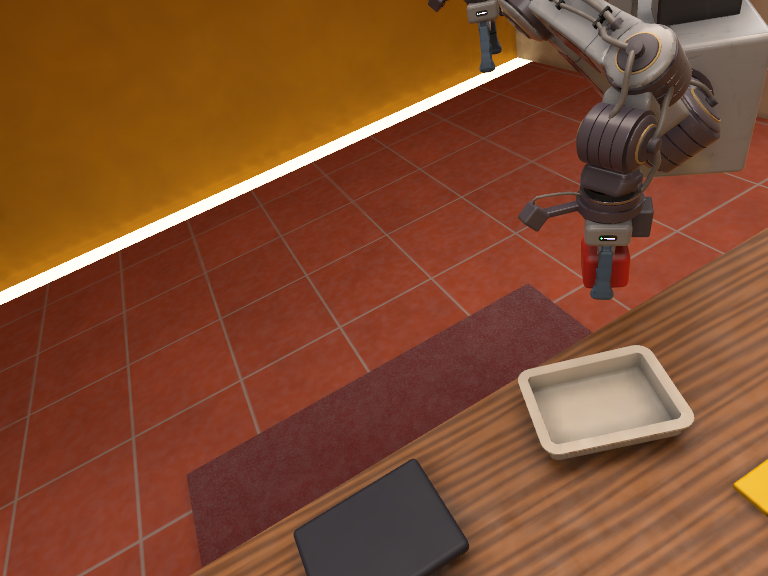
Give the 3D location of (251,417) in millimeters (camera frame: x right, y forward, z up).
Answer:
(-545, 2058, -533)

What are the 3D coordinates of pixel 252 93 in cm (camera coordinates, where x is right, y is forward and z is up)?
(-93.0, 353.8, 137.6)

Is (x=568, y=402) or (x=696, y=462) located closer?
(x=696, y=462)

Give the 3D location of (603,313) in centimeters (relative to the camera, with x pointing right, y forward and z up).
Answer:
(87.7, 199.8, -10.2)

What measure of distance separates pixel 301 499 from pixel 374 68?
3209mm

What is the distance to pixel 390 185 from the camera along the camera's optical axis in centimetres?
320.8

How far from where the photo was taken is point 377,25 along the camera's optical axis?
12.053ft

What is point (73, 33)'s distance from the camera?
294.4 cm

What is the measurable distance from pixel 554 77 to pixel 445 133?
102.6 cm

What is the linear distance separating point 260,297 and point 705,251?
209.6 cm

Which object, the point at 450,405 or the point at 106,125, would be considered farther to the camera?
the point at 106,125

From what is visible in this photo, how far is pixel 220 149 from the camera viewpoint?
11.933 ft

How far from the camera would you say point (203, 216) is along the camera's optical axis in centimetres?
355.7

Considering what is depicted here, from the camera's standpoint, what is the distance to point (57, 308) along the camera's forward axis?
311.3cm

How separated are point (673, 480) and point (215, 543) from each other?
4.853ft

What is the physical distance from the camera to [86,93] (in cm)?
311.9

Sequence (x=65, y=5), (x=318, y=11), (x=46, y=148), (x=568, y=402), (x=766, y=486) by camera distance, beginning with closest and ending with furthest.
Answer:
(x=766, y=486) < (x=568, y=402) < (x=65, y=5) < (x=46, y=148) < (x=318, y=11)

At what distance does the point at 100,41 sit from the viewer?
3018mm

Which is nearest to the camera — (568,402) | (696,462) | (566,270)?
(696,462)

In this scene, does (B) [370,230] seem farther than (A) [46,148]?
No

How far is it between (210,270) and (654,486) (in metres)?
2.713

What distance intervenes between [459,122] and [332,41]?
1.081 m

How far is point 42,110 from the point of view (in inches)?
120.72
